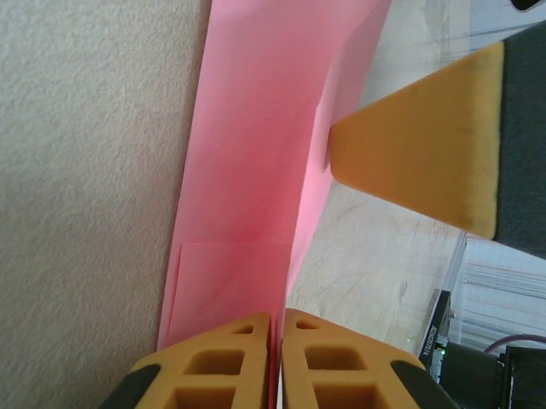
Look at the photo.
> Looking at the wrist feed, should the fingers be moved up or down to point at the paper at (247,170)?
Up
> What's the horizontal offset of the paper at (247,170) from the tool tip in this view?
0.3 in left
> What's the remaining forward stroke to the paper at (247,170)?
0.9 in
